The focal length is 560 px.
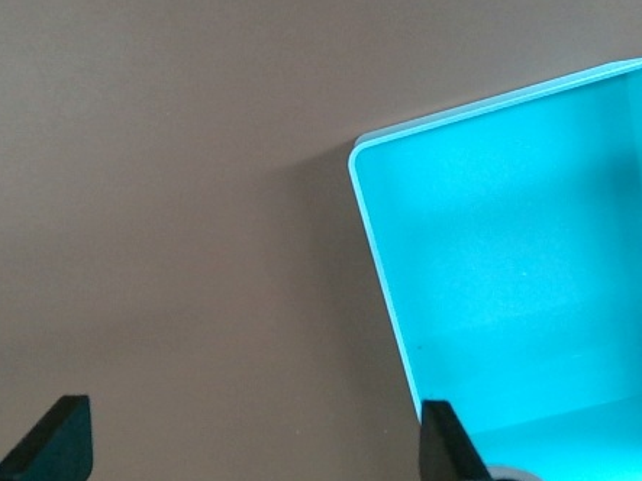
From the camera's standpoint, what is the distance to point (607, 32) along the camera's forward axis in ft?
1.422

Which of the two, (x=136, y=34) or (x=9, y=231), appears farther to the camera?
(x=9, y=231)

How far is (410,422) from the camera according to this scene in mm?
533

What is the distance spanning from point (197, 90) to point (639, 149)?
0.360 metres

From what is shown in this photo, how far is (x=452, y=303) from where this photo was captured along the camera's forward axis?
1.635 ft

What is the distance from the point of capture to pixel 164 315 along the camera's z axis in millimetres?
496

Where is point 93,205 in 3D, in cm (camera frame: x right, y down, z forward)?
(-19.3, -3.0, 46.5)

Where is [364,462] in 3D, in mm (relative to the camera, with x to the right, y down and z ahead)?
(41, 211, 546)

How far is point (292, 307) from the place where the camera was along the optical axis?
49.7 cm

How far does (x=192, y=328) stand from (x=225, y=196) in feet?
0.411

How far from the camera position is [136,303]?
492 millimetres

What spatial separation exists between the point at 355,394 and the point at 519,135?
0.269m

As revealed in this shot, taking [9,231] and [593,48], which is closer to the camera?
[593,48]

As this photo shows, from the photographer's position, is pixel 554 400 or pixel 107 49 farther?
pixel 554 400

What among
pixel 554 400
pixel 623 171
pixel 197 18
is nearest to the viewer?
pixel 197 18

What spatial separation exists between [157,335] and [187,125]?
191mm

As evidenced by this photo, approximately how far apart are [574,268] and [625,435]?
0.147 meters

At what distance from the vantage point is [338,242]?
0.480 meters

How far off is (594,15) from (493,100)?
10.4 cm

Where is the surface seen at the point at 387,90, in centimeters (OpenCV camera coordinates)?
(5.3, -12.0, 44.3)

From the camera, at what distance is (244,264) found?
1.588 feet

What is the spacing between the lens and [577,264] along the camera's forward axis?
489 millimetres

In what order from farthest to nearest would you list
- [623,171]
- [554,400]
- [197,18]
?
[554,400], [623,171], [197,18]
